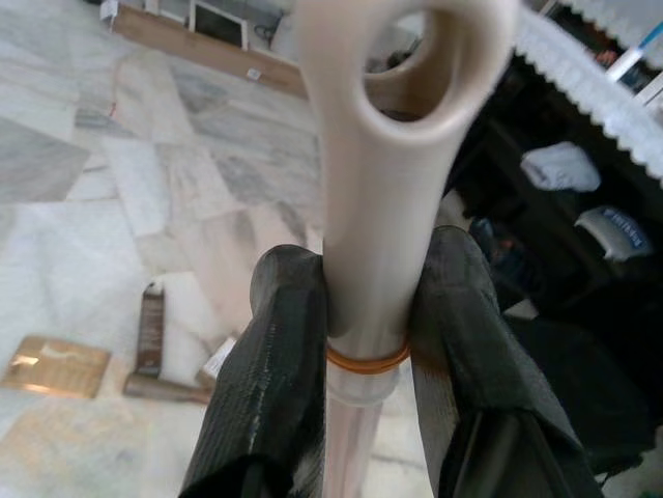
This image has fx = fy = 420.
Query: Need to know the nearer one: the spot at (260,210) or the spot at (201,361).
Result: The nearer one is the spot at (201,361).
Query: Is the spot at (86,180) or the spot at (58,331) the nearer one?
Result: Looks like the spot at (58,331).
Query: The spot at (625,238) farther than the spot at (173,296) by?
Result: By about 238 millimetres.
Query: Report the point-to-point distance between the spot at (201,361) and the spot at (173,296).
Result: They're about 166 millimetres apart.
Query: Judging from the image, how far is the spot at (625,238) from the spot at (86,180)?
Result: My estimate is 1433 millimetres.
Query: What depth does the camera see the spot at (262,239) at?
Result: 1189 millimetres from the camera.
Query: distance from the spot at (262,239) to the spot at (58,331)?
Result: approx 538 millimetres
